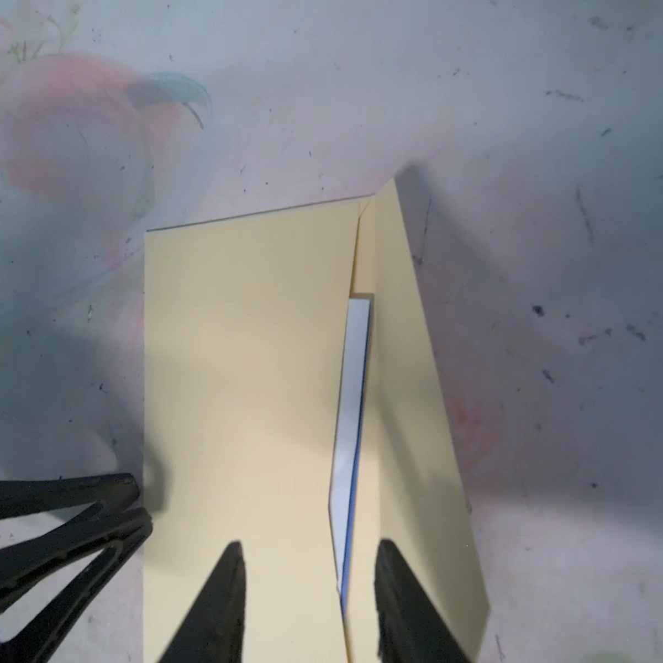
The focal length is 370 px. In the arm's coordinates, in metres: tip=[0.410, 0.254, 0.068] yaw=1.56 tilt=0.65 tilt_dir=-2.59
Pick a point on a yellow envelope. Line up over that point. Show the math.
Yellow envelope: pixel (253, 282)
Spot straight below the gripper: (351, 499)
Error right in the picture ≈ -0.041 m
Error up in the picture ≈ 0.082 m
Picture right, in the arm's axes = (cos(yaw), sin(yaw)) = (cos(1.56), sin(1.56)) = (0.011, 1.000)
Picture up, in the arm's axes = (-sin(yaw), cos(yaw)) = (-1.000, 0.011)
Move = error right * picture right + error up * picture up = -0.041 * (0.011, 1.000) + 0.082 * (-1.000, 0.011) = (-0.082, -0.040) m
Goal = tip + move = (0.410, 0.254) + (-0.082, -0.040) = (0.328, 0.214) m
Length of the move = sqrt((-0.082)^2 + (-0.040)^2) = 0.091 m
Lined up before moving (within 0.02 m)? 0.091 >= 0.02, so no
